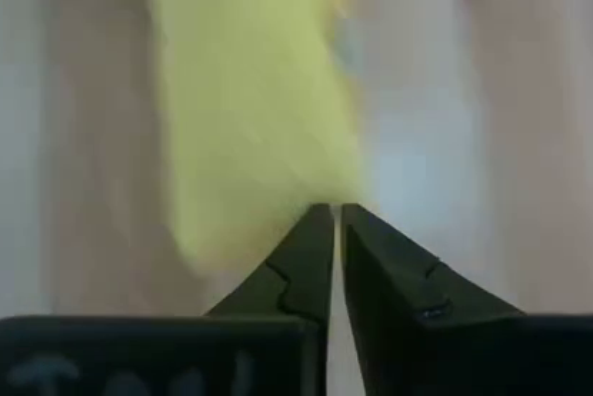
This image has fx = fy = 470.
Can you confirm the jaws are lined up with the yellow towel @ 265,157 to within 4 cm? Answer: Yes.
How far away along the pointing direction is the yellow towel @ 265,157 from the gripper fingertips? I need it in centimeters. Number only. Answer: 3.0
